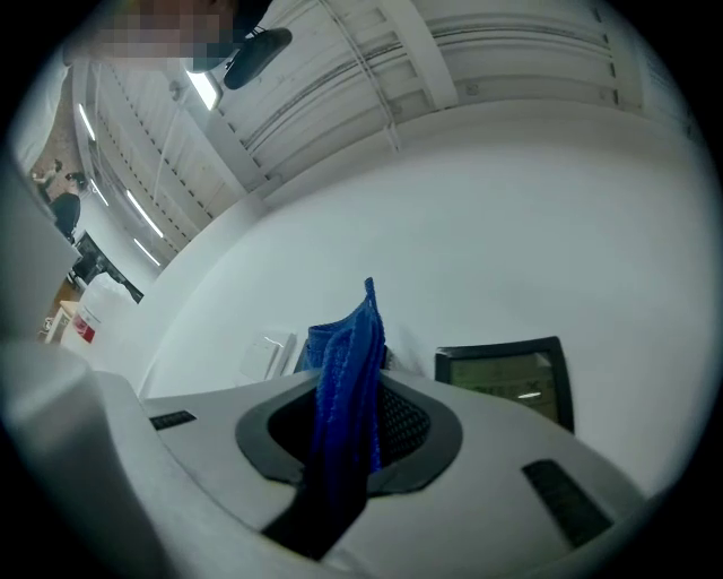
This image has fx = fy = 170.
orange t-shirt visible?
Nope.

Find a lit panel. Give the pixel, then the depth in inches.
column 507, row 373, 3.0 in

How far from the camera would you say the point at column 462, row 348 is? Tell me briefly.
Depth: 3.9 in.

How far from the point at column 428, row 309 is the point at column 496, row 260? Tell me briefly.
Roughly 3.3 in in a straight line.

